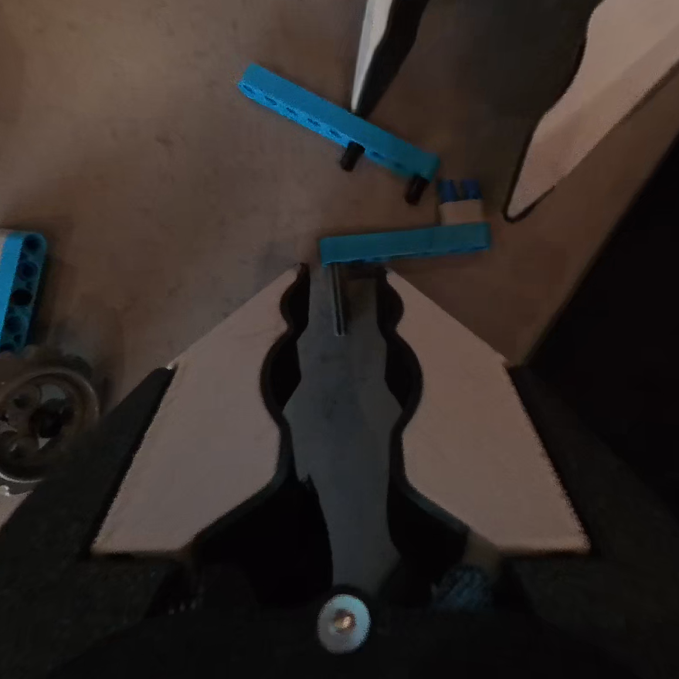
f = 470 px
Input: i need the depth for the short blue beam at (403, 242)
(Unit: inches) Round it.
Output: 6 inches from the camera.
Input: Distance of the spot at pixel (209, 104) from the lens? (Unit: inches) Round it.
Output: Depth: 6 inches.
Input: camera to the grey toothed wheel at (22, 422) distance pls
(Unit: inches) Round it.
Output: Roughly 5 inches.
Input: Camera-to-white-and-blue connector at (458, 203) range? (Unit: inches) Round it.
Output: The depth is 6 inches.
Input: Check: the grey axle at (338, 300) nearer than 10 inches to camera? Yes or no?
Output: Yes.
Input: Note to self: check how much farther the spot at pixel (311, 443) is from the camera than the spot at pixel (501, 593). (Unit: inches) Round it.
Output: The spot at pixel (311, 443) is 3 inches farther back.
